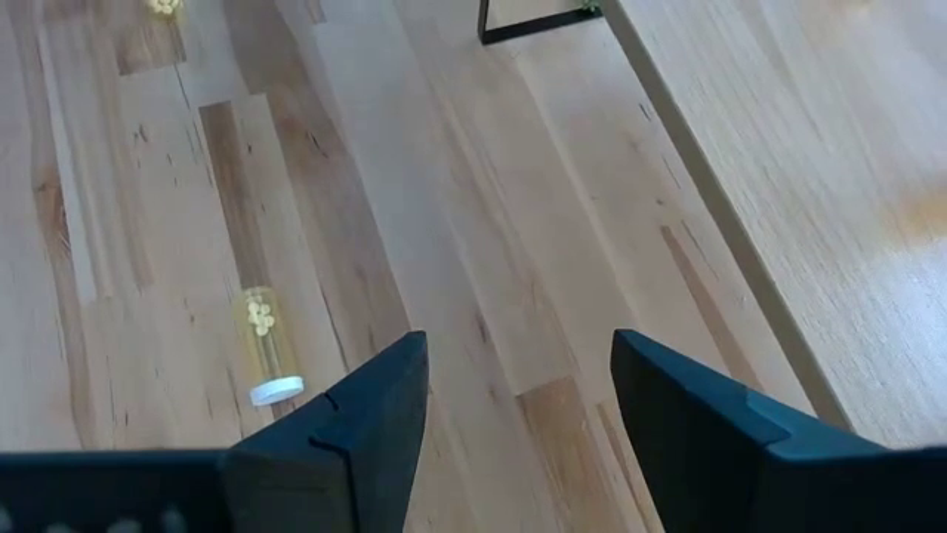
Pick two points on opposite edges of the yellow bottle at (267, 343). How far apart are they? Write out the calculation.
True span ≈ 2.4 cm
Opposite edges: (247, 350), (288, 337)
Span in pixels = √((288 − 247)² + (350 − 337)²) = 43 px
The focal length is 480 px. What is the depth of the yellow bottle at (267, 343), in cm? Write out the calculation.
Depth = focal length × true span / span in pixels = 480 × 2.4 / 43 = 26.8 cm
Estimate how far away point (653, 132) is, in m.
0.355
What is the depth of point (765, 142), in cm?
17.9
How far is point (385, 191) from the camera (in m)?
0.317
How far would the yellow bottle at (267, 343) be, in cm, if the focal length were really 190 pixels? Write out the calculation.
Depth = focal length × true span / span in pixels = 190 × 2.4 / 43 = 10.6 cm
